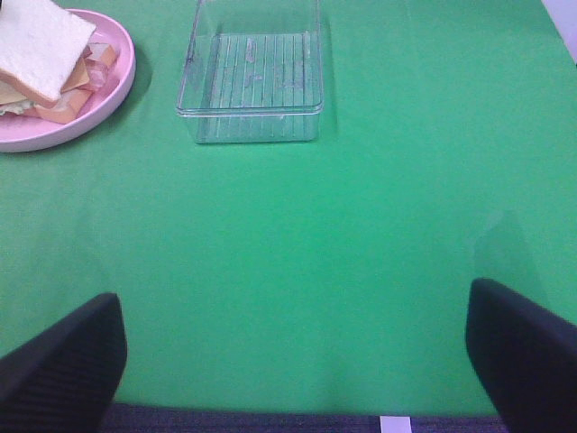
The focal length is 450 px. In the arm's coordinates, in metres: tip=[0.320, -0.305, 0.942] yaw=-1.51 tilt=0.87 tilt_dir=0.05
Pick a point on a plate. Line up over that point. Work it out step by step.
Plate: at (22, 134)
Where the gripper would land: (278, 398)
Gap right in the picture ~ -0.251 m
Gap up in the picture ~ 0.242 m
Picture right, in the arm's axes = (cos(yaw), sin(yaw)) = (cos(-1.51), sin(-1.51)) = (0.061, -0.998)
Picture up, in the arm's axes = (-sin(yaw), cos(yaw)) = (0.998, 0.061)
Move = gap right * picture right + gap up * picture up = -0.251 * (0.061, -0.998) + 0.242 * (0.998, 0.061) = (0.226, 0.265) m
Goal = tip + move = (0.320, -0.305) + (0.226, 0.265) = (0.546, -0.040) m
Distance to move = sqrt(0.226**2 + 0.265**2) = 0.348 m
Lined up before the move (within 0.02 m)? 0.348 >= 0.02, so no
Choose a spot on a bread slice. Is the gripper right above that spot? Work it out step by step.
Bread slice: at (45, 38)
Where the gripper would land: (278, 398)
Gap right in the picture ~ -0.228 m
Gap up in the picture ~ 0.321 m
Picture right, in the arm's axes = (cos(yaw), sin(yaw)) = (cos(-1.51), sin(-1.51)) = (0.061, -0.998)
Picture up, in the arm's axes = (-sin(yaw), cos(yaw)) = (0.998, 0.061)
Move = gap right * picture right + gap up * picture up = -0.228 * (0.061, -0.998) + 0.321 * (0.998, 0.061) = (0.306, 0.247) m
Goal = tip + move = (0.320, -0.305) + (0.306, 0.247) = (0.626, -0.058) m
Distance to move = sqrt(0.306**2 + 0.247**2) = 0.393 m
Lined up (within 0.02 m)? 0.393 >= 0.02, so no
